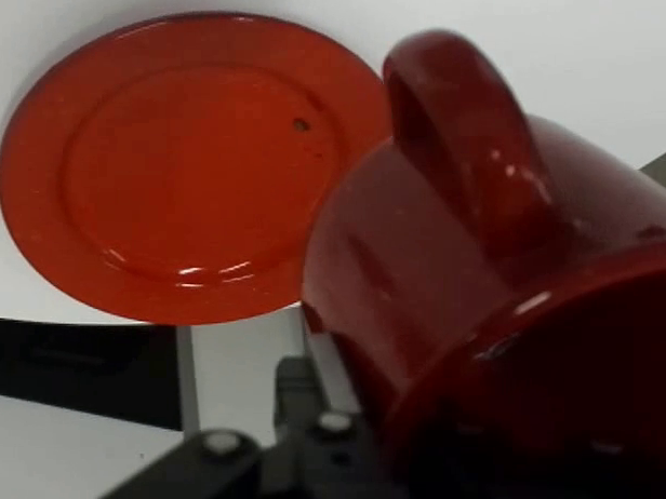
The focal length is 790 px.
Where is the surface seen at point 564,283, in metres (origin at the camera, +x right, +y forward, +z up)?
(0.033, 0.123, -0.005)

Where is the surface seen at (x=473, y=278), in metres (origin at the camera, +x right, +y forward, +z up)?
(0.022, 0.132, -0.005)

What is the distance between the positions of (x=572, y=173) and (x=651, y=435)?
71 millimetres

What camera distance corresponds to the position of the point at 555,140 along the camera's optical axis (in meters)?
0.164

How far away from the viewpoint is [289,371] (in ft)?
0.535

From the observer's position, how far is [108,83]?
1.446 feet

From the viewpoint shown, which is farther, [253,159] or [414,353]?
[253,159]

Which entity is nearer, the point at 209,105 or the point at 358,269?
the point at 358,269

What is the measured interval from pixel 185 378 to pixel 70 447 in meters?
0.145

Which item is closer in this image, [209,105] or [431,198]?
[431,198]

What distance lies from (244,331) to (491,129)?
2.617 feet

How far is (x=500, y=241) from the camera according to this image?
13.3 cm

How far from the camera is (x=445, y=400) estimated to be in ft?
0.430

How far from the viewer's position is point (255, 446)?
4.77 inches

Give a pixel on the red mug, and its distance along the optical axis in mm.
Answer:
(573,328), 212 mm

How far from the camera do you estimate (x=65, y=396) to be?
73.9cm

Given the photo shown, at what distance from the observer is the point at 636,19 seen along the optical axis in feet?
1.640

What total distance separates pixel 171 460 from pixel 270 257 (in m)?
0.466
